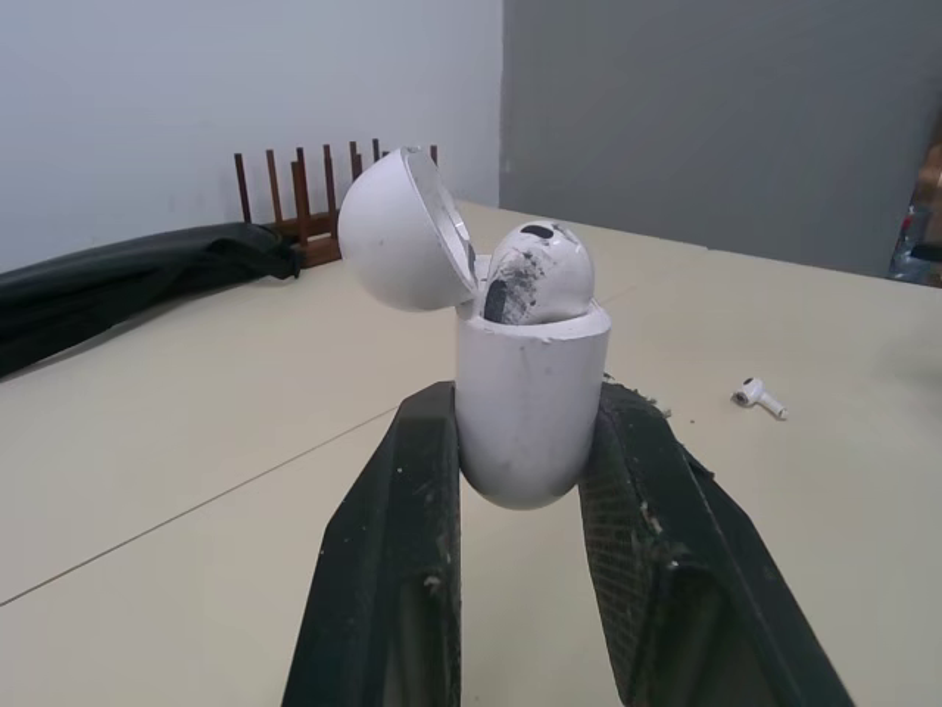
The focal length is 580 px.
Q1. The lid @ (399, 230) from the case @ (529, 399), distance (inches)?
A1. 1.0 inches

